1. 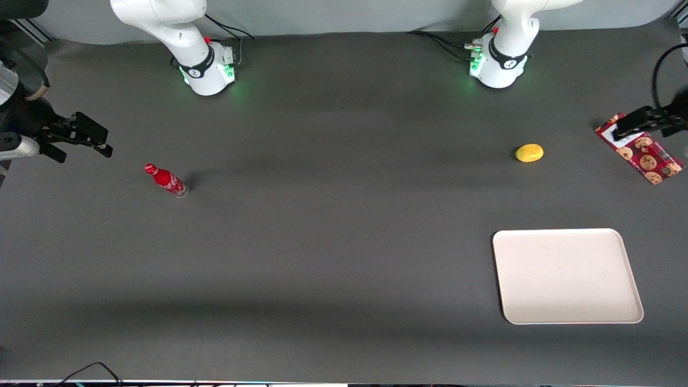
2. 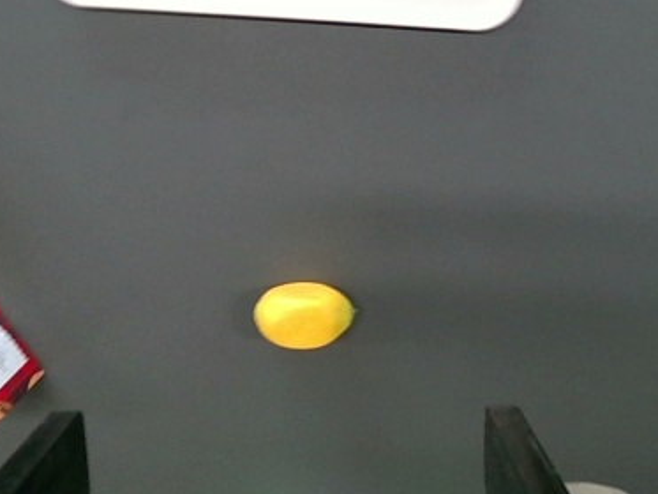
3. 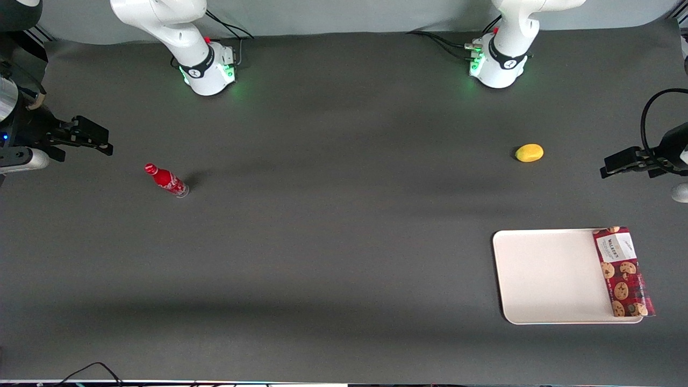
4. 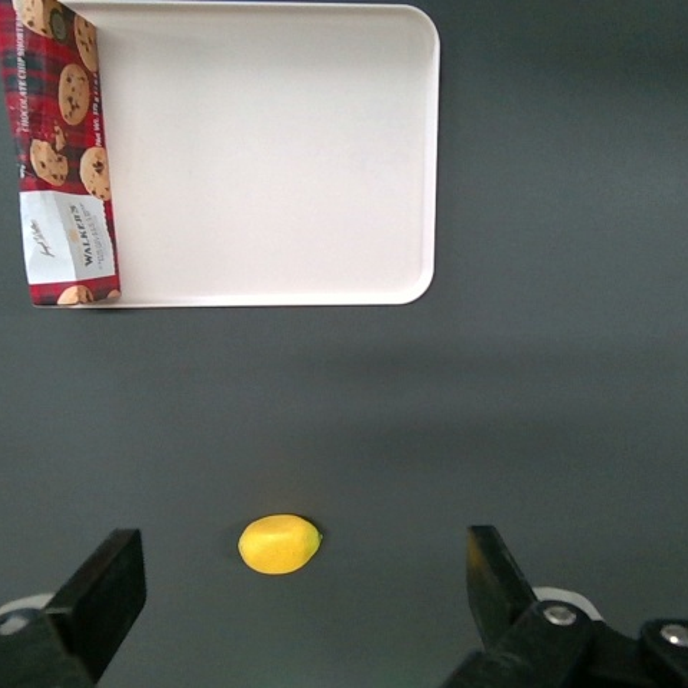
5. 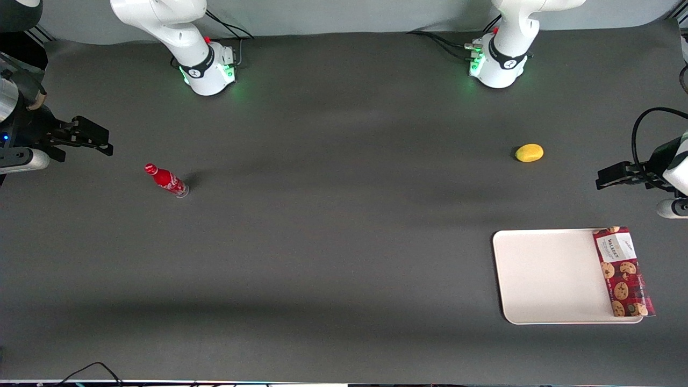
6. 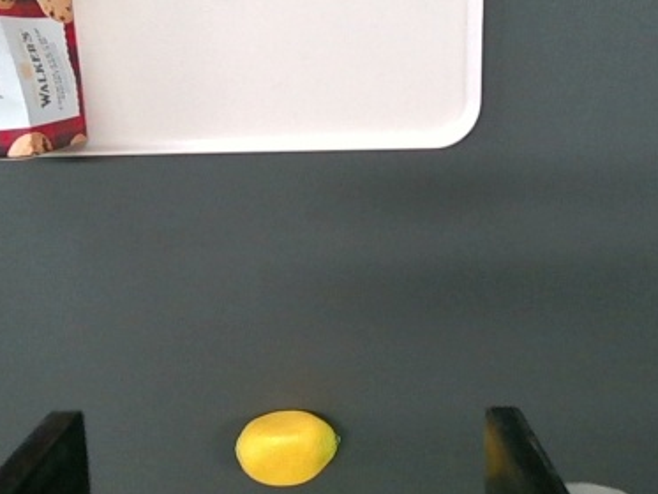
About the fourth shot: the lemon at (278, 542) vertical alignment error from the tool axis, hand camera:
20.6 centimetres down
